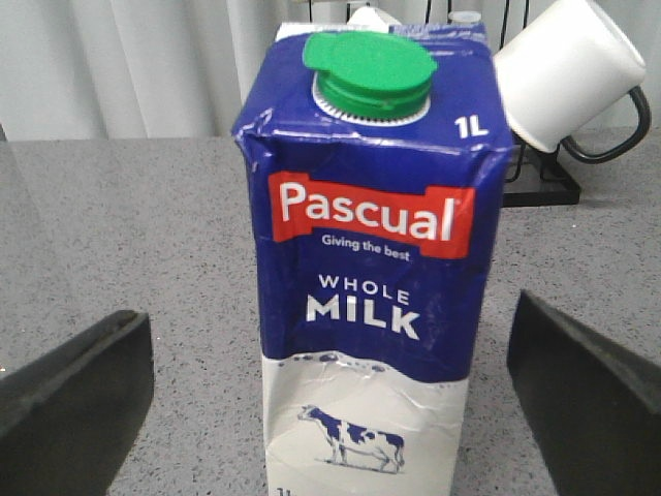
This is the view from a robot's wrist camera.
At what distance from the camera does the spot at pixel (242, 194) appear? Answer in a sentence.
The spot at pixel (242, 194) sits about 49.2 cm away.

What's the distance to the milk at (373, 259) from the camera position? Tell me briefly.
Estimated at 14.3 cm.

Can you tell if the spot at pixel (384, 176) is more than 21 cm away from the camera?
no

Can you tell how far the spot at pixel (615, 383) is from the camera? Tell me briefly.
About 7.2 cm from the camera.

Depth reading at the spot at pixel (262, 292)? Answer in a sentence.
The depth is 15.5 cm.

